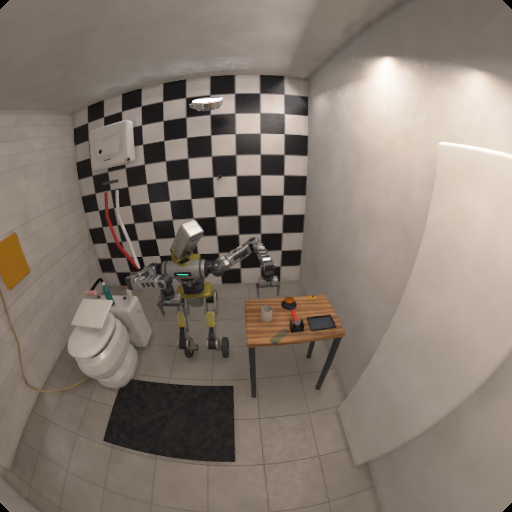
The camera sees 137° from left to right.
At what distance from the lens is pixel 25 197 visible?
4.042ft

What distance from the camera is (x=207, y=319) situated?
158.1cm

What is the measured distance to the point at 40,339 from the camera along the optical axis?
1.349 meters

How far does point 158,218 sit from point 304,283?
6.915 ft

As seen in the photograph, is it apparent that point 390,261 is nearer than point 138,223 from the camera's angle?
Yes

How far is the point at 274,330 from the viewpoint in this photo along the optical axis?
1.257 metres

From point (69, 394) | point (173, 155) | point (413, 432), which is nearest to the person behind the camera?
point (413, 432)

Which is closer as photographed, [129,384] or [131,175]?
[129,384]

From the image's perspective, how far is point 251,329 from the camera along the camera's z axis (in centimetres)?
126.8

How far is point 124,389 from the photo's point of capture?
1446mm

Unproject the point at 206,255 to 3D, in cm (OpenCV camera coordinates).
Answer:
(-66.6, -0.7, 283.1)

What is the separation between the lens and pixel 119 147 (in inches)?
75.05

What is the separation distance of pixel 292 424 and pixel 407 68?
2.385 meters

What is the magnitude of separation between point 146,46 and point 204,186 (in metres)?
1.700

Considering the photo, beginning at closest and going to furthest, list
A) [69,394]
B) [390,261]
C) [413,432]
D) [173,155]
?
[413,432]
[390,261]
[69,394]
[173,155]

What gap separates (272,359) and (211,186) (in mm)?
2017

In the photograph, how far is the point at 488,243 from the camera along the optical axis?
1.170 feet

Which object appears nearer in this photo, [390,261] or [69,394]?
[390,261]

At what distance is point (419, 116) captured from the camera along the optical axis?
2.044 feet

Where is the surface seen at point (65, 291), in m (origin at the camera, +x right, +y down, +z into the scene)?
(-2.398, 0.447, 1.920)

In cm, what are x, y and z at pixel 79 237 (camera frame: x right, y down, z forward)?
(-244.9, -25.7, 226.1)

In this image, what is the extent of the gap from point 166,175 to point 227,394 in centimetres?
241.7

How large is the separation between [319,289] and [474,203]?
1911 millimetres
